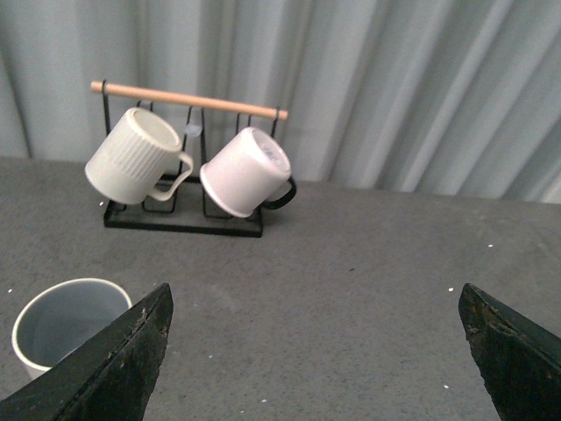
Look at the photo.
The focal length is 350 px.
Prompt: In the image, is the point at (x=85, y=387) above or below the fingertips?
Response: below

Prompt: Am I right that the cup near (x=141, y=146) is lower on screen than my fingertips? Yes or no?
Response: no

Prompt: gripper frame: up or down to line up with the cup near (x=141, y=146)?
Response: down

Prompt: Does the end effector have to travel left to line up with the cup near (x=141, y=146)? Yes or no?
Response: yes

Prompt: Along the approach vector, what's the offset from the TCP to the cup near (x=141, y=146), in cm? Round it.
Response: 31 cm

